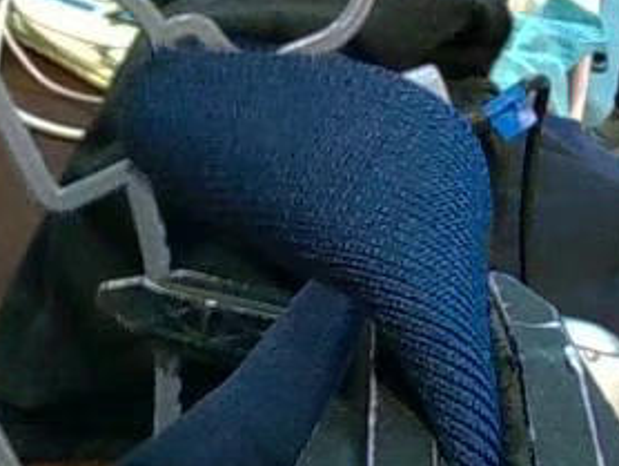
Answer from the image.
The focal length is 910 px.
Prompt: Which is further into the scene, the spot at column 159, row 125 or the spot at column 426, row 337?
1. the spot at column 159, row 125
2. the spot at column 426, row 337
Response: 1. the spot at column 159, row 125

Prompt: Give the range difference of the spot at column 90, row 438 relative to the spot at column 323, row 96.
1. 27.6 centimetres
2. 63.9 centimetres
3. 42.0 centimetres
4. 97.2 centimetres
Response: 1. 27.6 centimetres

Prompt: How far from the camera would you say the spot at column 546, row 255 is?
1. 80.8 centimetres
2. 45.7 centimetres
Response: 2. 45.7 centimetres

Prompt: What's the distance between the spot at column 90, row 438 and the spot at column 546, row 255?
1. 8.5 centimetres
2. 39.2 centimetres
3. 23.5 centimetres
4. 14.1 centimetres
Response: 3. 23.5 centimetres

Prompt: What distance separates the spot at column 1, row 451 from the camera?
1. 33.0 centimetres
2. 121.5 centimetres
3. 50.9 centimetres
4. 78.7 centimetres
Response: 1. 33.0 centimetres

Prompt: Tell me the distance between the camera and the spot at column 150, row 302.
1. 14.9 centimetres
2. 32.0 centimetres
Response: 2. 32.0 centimetres

